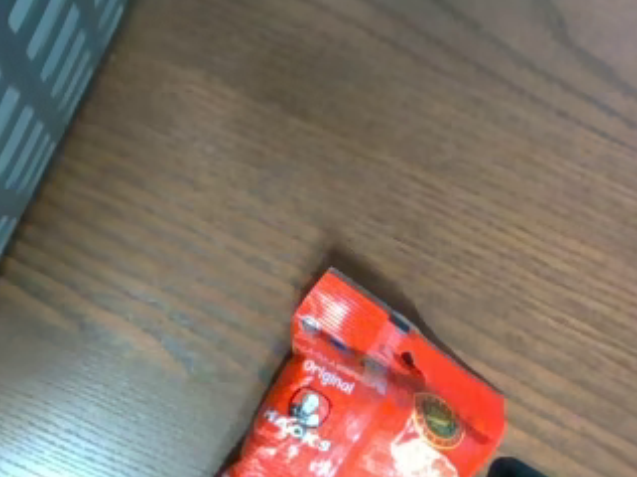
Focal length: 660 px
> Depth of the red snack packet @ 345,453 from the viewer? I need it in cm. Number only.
29.4
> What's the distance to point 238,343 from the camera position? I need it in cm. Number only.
32.2
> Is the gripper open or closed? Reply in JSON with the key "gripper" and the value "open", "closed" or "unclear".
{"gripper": "unclear"}
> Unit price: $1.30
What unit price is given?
$1.30
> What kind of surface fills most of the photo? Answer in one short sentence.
It is a brown surface with a wood grain.
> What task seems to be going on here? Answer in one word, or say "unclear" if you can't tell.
Unclear
